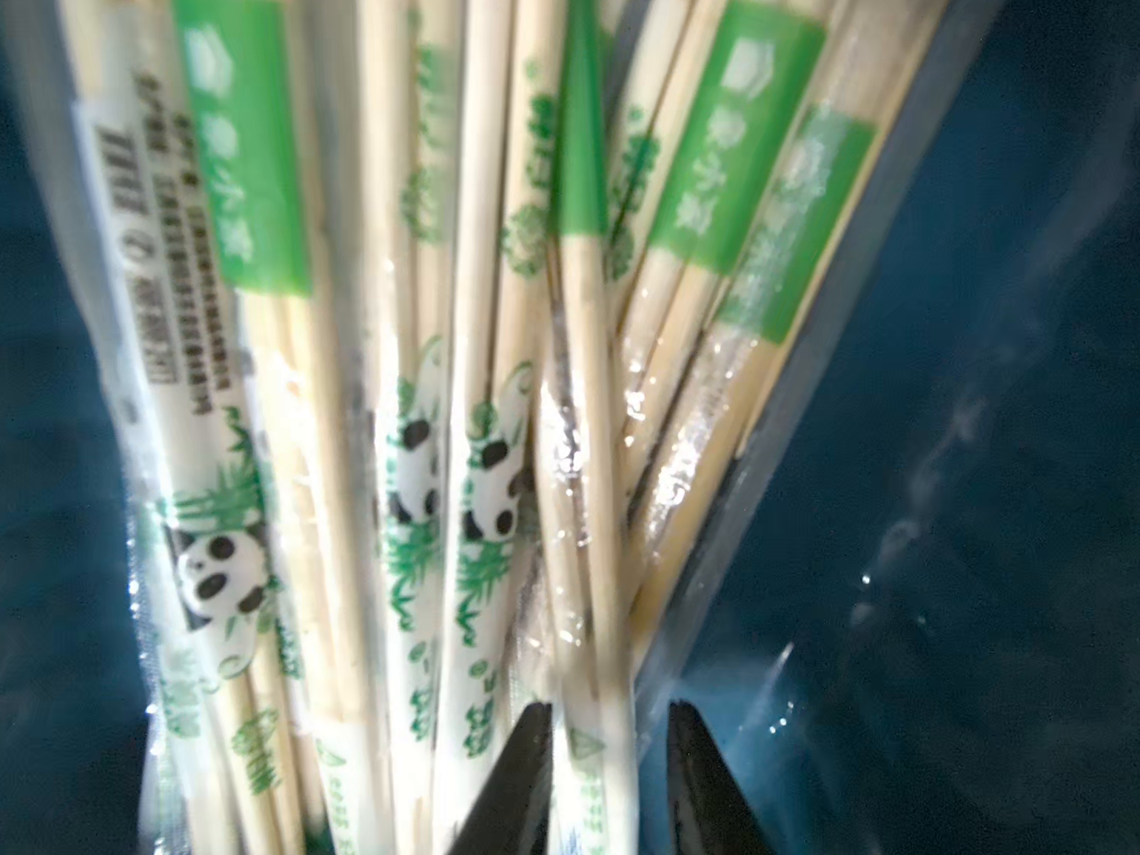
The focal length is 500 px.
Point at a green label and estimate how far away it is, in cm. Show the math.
Pixel: (767, 41)
Edge pixels: (688, 117), (779, 151)
Size in pixels = sqrt((779 - 688)^2 + (151 - 117)^2) = 97 px
Real size: about 1.2 cm
Depth = focal length * real size / size in pixels = 500 * 1.2 / 97 = 6.2 cm
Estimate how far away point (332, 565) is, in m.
0.075
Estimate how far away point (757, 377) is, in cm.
7.3
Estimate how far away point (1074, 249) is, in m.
0.067
